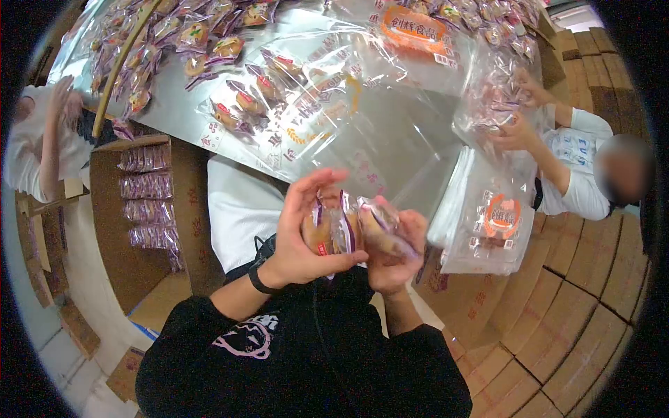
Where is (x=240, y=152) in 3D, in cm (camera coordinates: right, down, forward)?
(-17.0, -10.3, 37.5)

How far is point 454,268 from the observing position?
460 mm

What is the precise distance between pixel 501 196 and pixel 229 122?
25.93 inches

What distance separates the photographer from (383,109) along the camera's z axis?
401mm

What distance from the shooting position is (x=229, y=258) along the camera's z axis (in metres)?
0.45

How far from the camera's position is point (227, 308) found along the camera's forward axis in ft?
0.97

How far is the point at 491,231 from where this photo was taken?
45.8cm

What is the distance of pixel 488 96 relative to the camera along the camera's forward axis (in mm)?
421

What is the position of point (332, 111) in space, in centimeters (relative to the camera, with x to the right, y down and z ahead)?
(0.5, -18.5, 38.6)

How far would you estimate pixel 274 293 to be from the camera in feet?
1.03

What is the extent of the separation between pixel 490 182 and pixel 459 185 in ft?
0.39

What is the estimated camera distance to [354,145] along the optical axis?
0.41 m

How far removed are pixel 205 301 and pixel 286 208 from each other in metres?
0.25

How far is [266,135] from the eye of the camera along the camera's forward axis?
37.7 centimetres

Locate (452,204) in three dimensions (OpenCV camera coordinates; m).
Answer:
(0.282, -0.006, 0.437)
